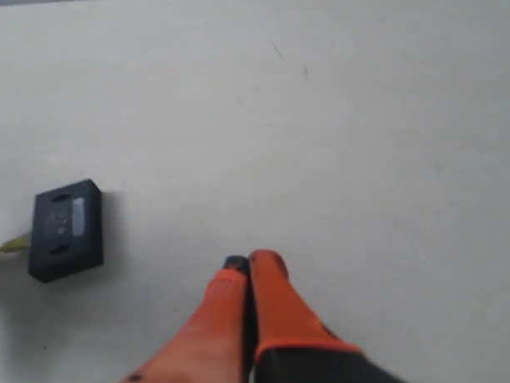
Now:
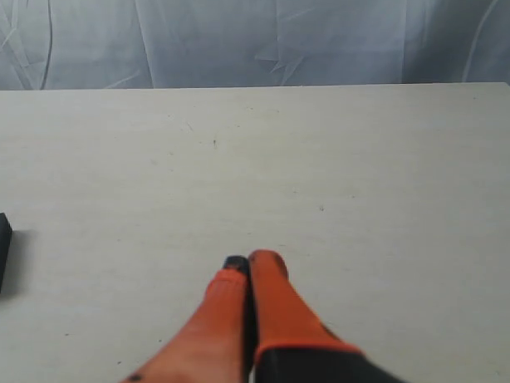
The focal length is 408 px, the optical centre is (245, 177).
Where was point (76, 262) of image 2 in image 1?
[169, 229]
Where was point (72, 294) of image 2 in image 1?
[171, 267]
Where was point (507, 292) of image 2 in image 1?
out of view
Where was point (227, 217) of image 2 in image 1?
[320, 177]
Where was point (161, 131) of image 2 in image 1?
[237, 53]
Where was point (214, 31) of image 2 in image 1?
out of view
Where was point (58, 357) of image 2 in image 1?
[168, 337]
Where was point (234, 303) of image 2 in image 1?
on the gripper
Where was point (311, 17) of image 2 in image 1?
out of view
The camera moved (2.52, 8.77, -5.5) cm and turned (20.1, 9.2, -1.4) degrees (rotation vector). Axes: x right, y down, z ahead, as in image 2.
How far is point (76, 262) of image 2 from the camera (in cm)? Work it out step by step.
Match in image 1: (169, 229)
Lens distortion: small
Corrected for the turn = (169, 229) rotated by (-20.1, -9.2, 1.4) degrees = (81, 392)
Shift in y = 392 - 262 = 130 px
Pixels from centre = 392 - 177 = 215 px
Depth = (focal length × move down - pixels from centre × move ahead) / shift = (408 × 8.77 - 215 × (-5.5)) / 130 = (3578.16 - (-1182.5)) / 130 = 4760.66 / 130 = 36.6 cm
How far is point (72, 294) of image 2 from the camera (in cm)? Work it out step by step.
Match in image 1: (171, 267)
Lens distortion: small
Corrected for the turn = (171, 267) rotated by (-20.1, -9.2, 1.4) degrees = (77, 444)
Shift in y = 444 - 294 = 150 px
Pixels from centre = 444 - 177 = 267 px
Depth = (focal length × move down - pixels from centre × move ahead) / shift = (408 × 8.77 - 267 × (-5.5)) / 150 = (3578.16 - (-1468.5)) / 150 = 5046.66 / 150 = 33.6 cm
